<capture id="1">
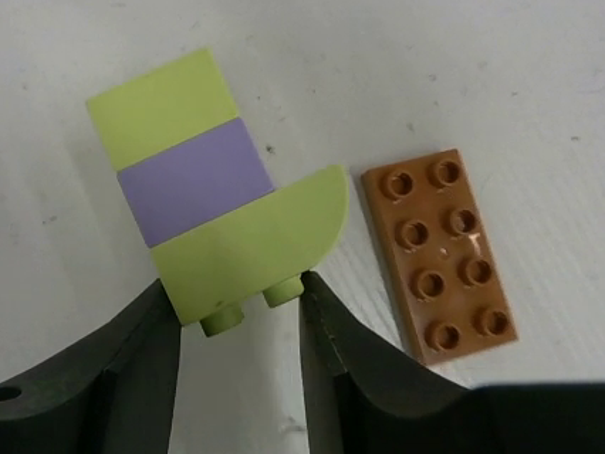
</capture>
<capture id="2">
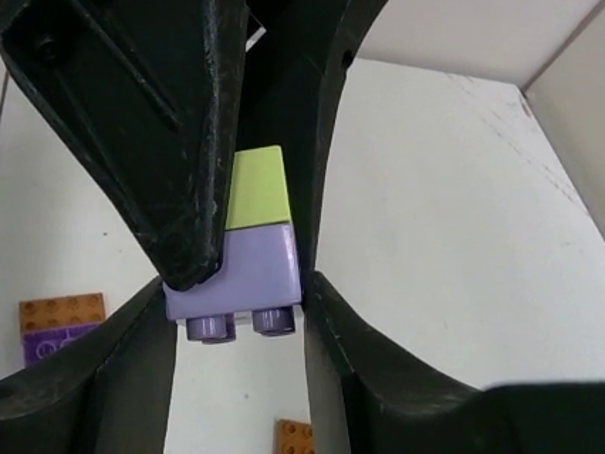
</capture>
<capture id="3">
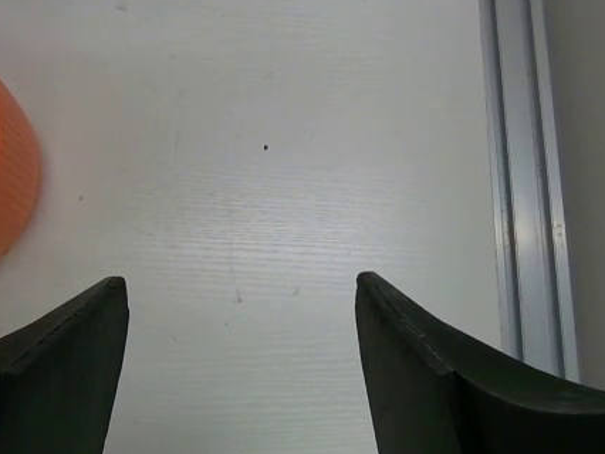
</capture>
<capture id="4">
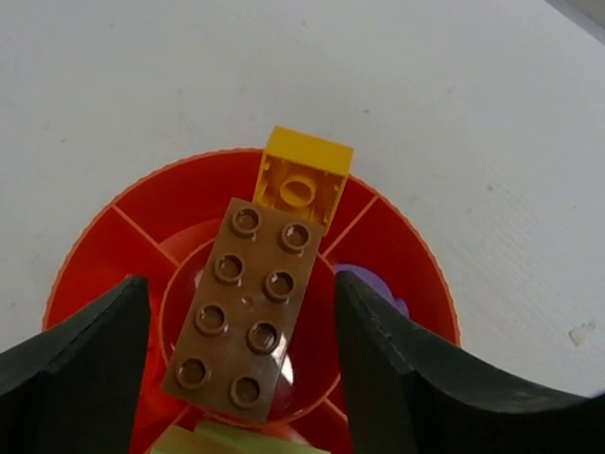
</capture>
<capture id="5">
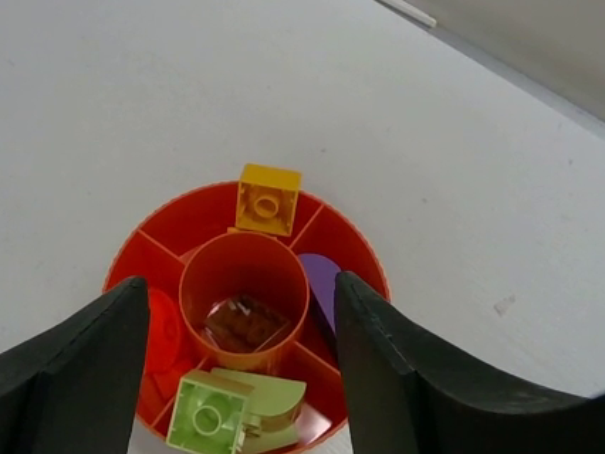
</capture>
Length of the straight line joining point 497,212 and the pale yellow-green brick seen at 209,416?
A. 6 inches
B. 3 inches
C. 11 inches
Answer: C. 11 inches
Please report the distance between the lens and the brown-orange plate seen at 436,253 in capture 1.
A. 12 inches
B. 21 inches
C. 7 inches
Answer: C. 7 inches
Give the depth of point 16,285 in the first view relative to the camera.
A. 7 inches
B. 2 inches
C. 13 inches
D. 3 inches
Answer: A. 7 inches
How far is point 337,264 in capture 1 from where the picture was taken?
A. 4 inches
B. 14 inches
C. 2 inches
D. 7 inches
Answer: D. 7 inches
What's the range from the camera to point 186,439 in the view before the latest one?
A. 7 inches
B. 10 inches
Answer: A. 7 inches
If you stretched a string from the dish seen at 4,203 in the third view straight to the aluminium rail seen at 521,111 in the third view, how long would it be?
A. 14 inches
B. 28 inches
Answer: A. 14 inches
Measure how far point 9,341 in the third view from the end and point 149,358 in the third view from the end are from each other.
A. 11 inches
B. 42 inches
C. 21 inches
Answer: A. 11 inches
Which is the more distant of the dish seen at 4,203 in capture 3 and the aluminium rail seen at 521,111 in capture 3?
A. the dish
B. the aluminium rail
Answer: B. the aluminium rail
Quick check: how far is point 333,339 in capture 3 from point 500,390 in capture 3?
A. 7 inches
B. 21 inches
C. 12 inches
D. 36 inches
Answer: C. 12 inches
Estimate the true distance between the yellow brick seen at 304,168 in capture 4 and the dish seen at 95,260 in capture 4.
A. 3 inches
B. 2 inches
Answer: A. 3 inches
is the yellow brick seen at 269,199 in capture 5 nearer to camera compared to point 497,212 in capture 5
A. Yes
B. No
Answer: A. Yes
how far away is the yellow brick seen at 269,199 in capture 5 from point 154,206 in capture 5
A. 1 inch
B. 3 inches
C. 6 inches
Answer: C. 6 inches
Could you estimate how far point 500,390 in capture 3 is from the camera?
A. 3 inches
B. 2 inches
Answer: A. 3 inches
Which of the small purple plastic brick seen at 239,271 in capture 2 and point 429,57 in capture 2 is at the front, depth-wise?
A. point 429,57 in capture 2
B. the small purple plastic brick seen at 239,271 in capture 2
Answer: B. the small purple plastic brick seen at 239,271 in capture 2
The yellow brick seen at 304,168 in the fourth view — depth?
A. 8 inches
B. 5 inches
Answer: A. 8 inches
